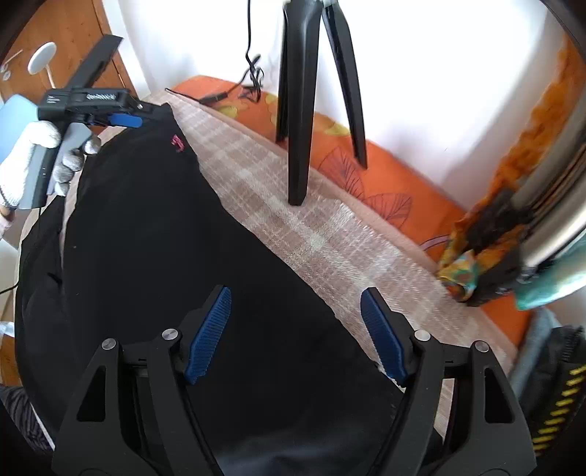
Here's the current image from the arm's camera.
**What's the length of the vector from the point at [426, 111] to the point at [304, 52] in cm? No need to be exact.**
11 centimeters

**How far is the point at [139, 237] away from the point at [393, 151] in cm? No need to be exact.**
27 centimeters

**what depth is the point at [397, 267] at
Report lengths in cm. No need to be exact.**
15 centimeters

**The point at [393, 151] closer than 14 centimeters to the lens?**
no

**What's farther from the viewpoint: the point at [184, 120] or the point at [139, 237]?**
the point at [184, 120]

